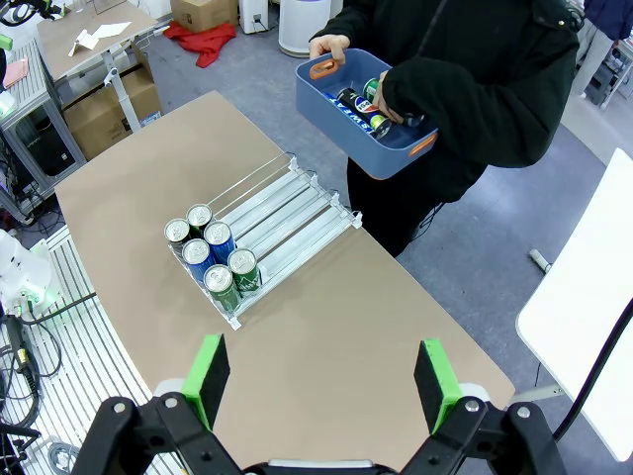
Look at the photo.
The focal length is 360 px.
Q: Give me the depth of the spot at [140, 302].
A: 28.2 in
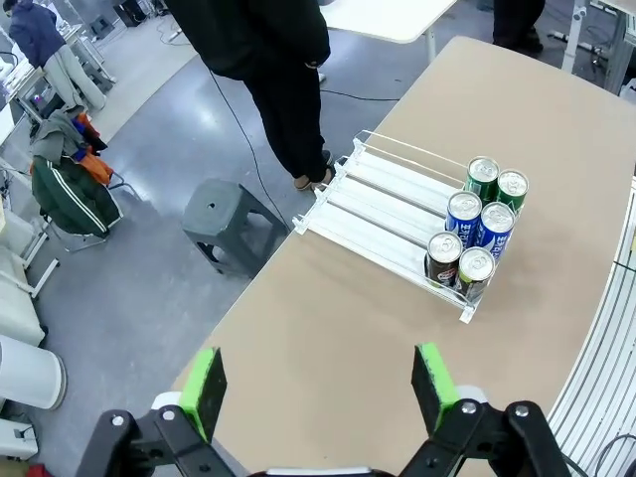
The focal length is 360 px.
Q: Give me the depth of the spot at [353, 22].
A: 41.6 in
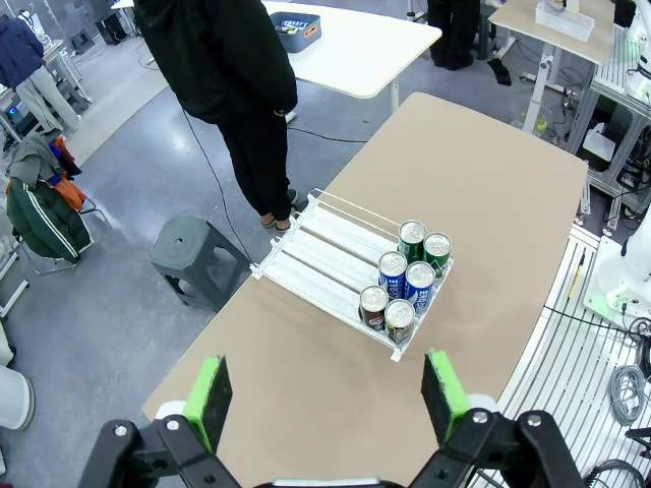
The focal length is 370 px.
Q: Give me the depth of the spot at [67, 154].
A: 76.3 in
